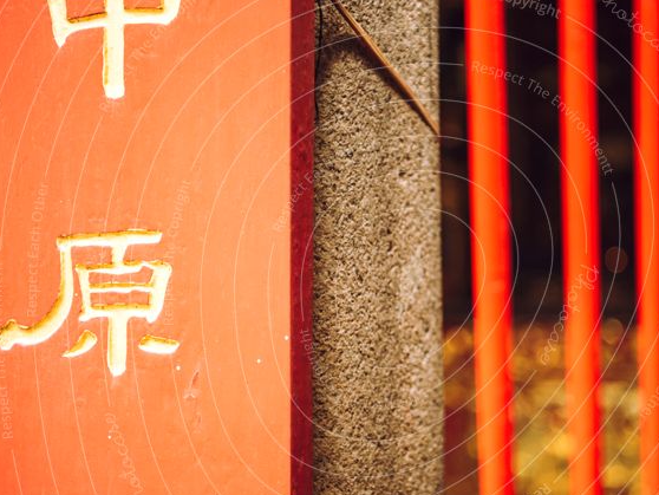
What's the camera depth reading for the gold chinese character @ column 100, row 292? (in centimeters)

85.5 cm

Judging by the image, how wide do you think the gold chinese character @ column 100, row 292 is? (in centimeters)

9.8 cm

